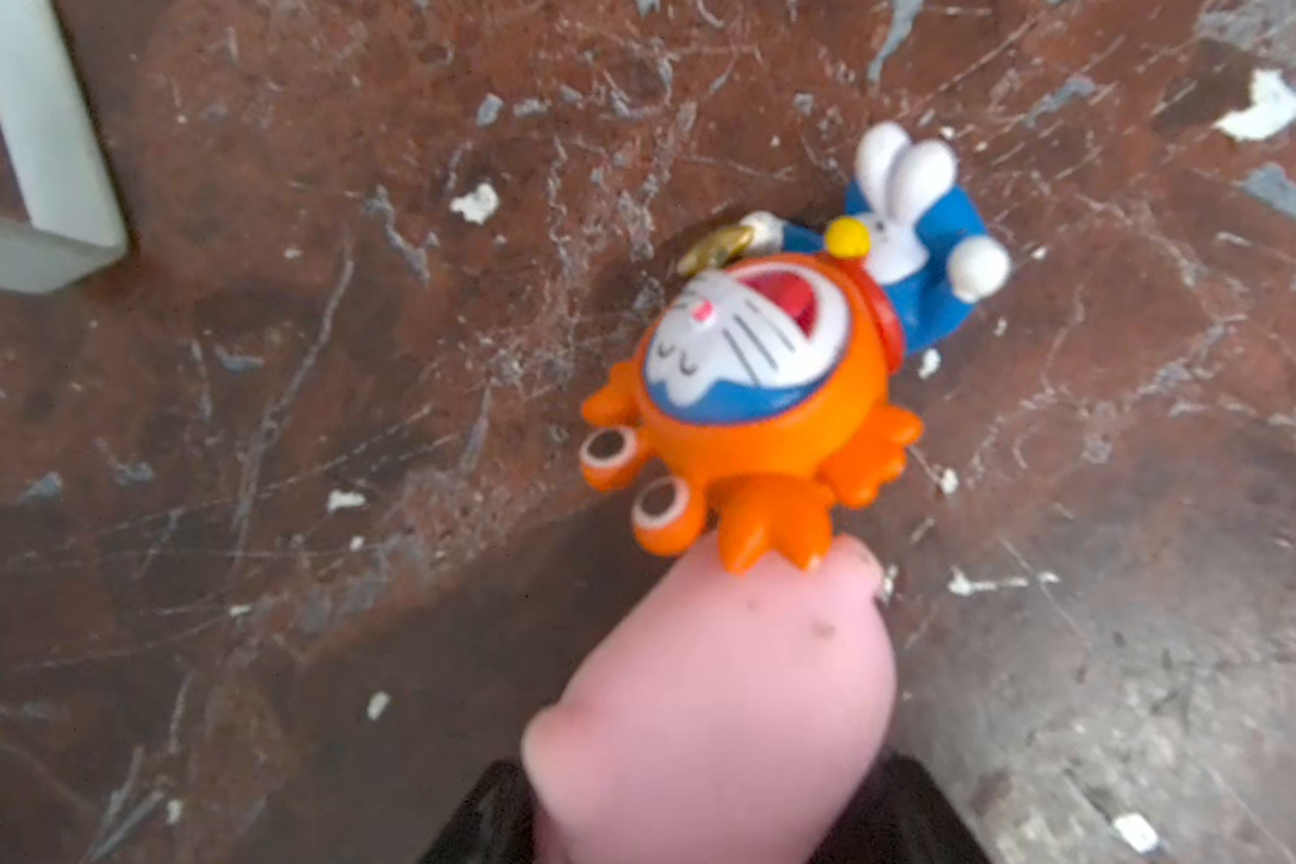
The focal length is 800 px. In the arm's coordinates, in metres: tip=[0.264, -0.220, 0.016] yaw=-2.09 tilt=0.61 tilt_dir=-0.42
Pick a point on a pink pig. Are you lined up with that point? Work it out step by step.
Pink pig: pixel (703, 753)
Where the gripper would land if lowered vertically: (696, 814)
Gap right in the image ≈ 0.002 m
Gap up in the image ≈ 0.010 m
Image right, in the arm's axes = (cos(yaw), sin(yaw)) = (cos(-2.09), sin(-2.09)) = (-0.496, -0.868)
Image up, in the arm's axes = (-sin(yaw), cos(yaw)) = (0.868, -0.496)
Move = gap right * image right + gap up * image up = 0.002 * (-0.496, -0.868) + 0.010 * (0.868, -0.496) = (0.008, -0.007) m
New position = tip + move = (0.264, -0.220) + (0.008, -0.007) = (0.272, -0.227) m
Distance to move = sqrt(0.008^2 + (-0.007)^2) = 0.011 m
Lined up (within 0.02 m)? 0.011 < 0.02, so yes
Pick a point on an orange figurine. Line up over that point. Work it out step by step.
Orange figurine: pixel (751, 391)
Where the gripper would land if lowered vertically: (696, 814)
Gap right in the image ≈ 0.008 m
Gap up in the image ≈ 0.045 m
Image right, in the arm's axes = (cos(yaw), sin(yaw)) = (cos(-2.09), sin(-2.09)) = (-0.496, -0.868)
Image up, in the arm's axes = (-sin(yaw), cos(yaw)) = (0.868, -0.496)
Move = gap right * image right + gap up * image up = 0.008 * (-0.496, -0.868) + 0.045 * (0.868, -0.496) = (0.035, -0.029) m
New position = tip + move = (0.264, -0.220) + (0.035, -0.029) = (0.299, -0.249) m
Distance to move = sqrt(0.035^2 + (-0.029)^2) = 0.045 m
Lined up before moving (within 0.02 m)? 0.045 >= 0.02, so no
